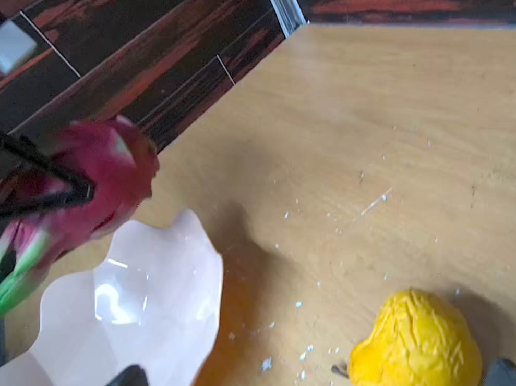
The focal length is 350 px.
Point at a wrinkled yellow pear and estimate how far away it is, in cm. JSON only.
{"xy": [417, 361], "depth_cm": 19.5}
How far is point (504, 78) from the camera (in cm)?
39.9
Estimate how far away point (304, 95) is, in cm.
55.7
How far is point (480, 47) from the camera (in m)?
0.450
